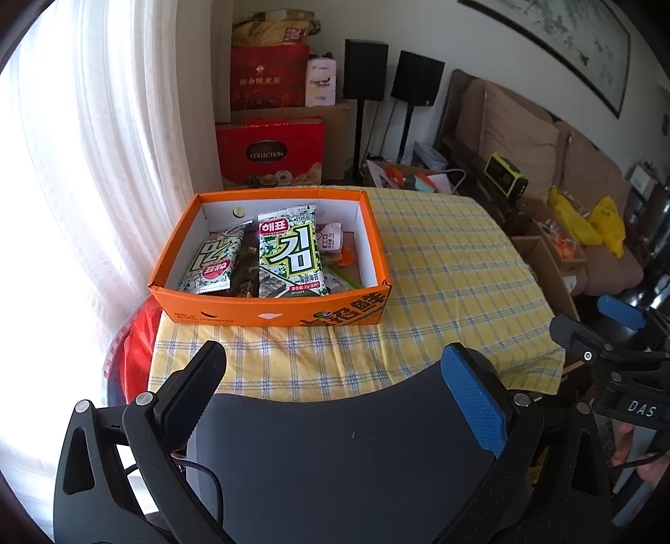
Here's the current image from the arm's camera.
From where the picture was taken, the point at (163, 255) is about 24 cm away.
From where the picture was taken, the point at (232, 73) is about 53 cm away.
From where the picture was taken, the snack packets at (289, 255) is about 29 cm away.
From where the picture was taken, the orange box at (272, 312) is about 24 cm away.
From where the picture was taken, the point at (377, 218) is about 44 cm away.
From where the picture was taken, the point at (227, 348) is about 26 cm away.
